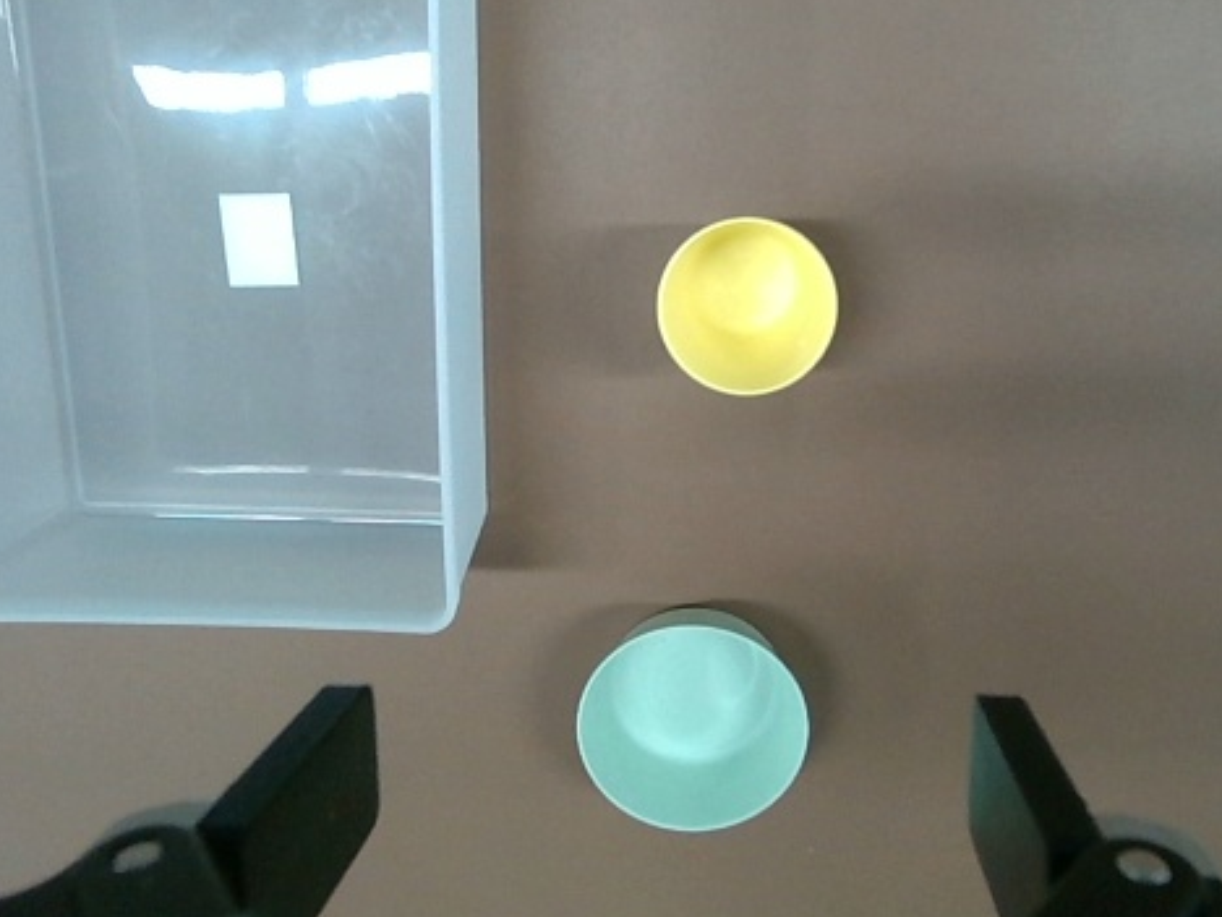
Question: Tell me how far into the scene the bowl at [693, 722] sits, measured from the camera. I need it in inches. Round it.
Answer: 22 in

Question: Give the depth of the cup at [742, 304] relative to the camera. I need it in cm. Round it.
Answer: 51 cm

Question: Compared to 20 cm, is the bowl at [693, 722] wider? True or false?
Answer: false

